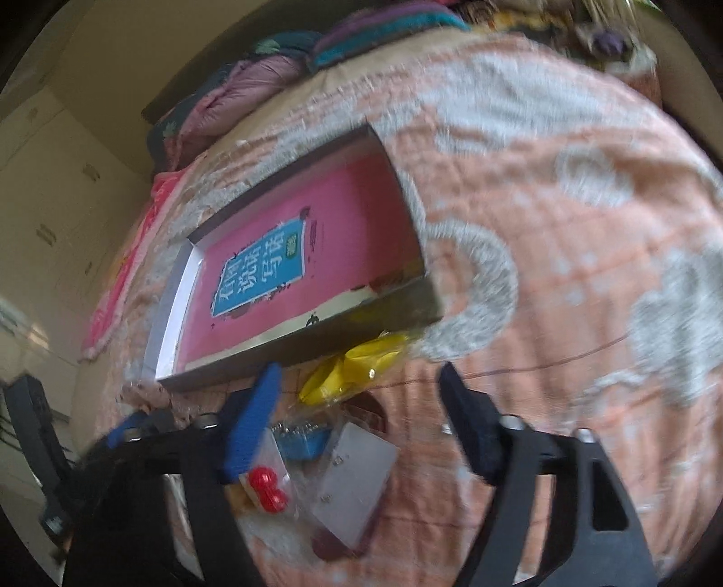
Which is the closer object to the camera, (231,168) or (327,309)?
(327,309)

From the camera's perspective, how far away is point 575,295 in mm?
121

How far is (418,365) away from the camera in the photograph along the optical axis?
14.9 cm

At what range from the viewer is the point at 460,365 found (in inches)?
5.43

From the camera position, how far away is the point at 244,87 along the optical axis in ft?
2.917

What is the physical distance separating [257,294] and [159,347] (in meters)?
0.153

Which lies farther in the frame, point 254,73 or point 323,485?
point 254,73

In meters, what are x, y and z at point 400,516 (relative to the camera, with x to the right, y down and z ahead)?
(0.022, 0.119, 0.114)

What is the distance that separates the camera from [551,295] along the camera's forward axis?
0.423ft

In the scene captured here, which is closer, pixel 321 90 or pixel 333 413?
pixel 333 413

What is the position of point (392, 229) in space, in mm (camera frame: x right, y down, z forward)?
(25, -51, 206)

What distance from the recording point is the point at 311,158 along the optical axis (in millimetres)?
290

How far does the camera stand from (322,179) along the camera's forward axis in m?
0.302

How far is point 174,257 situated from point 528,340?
0.552 meters

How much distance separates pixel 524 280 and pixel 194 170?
1.203 meters

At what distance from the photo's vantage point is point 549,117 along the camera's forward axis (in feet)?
0.627

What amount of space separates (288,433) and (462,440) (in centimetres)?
10.5
